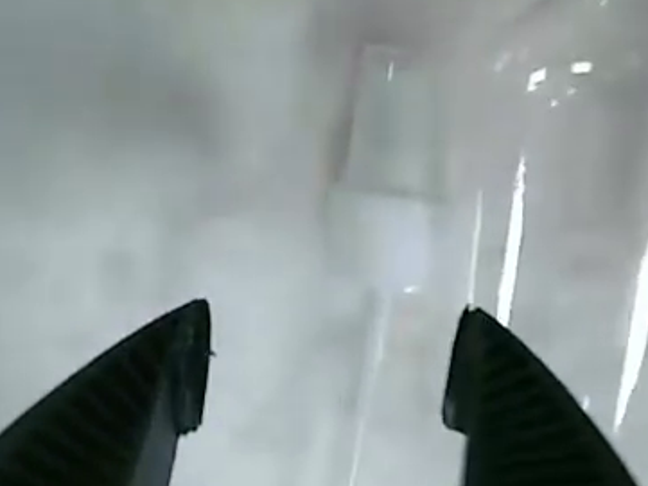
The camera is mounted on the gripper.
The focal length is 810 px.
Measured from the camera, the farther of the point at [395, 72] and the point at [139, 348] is the point at [395, 72].
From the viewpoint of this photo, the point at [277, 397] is 170 millimeters away.
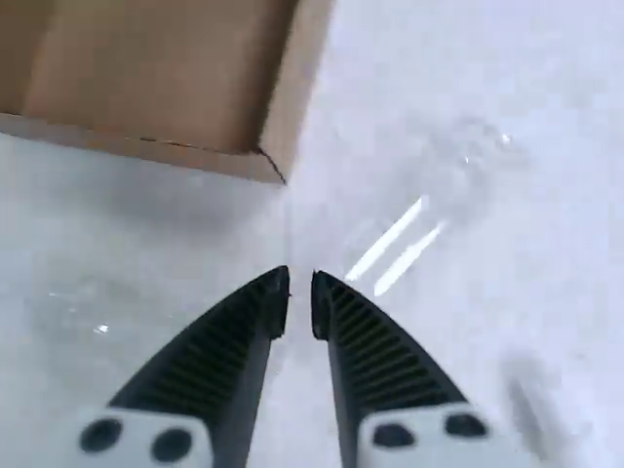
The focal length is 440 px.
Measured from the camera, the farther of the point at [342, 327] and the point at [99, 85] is the point at [99, 85].
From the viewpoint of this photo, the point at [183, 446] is 73 millimeters away.
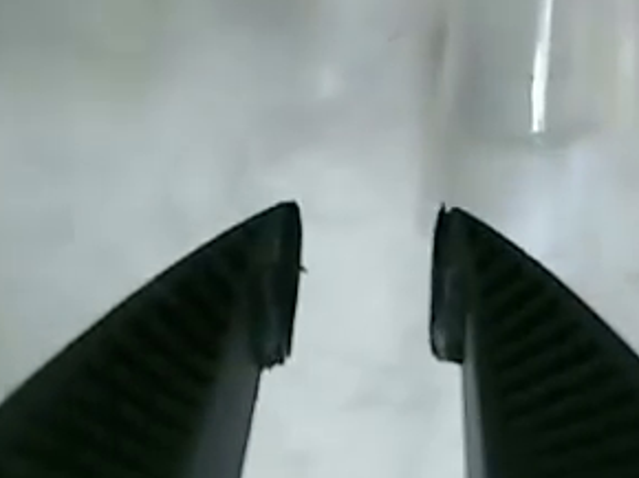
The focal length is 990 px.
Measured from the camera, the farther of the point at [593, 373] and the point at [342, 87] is the point at [342, 87].
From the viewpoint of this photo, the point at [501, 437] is 94 millimeters away.
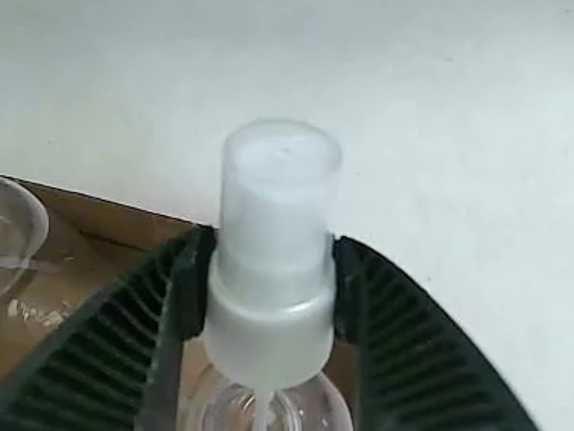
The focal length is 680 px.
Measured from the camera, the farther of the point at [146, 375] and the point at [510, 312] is the point at [510, 312].
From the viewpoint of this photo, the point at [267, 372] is 136 millimeters away.
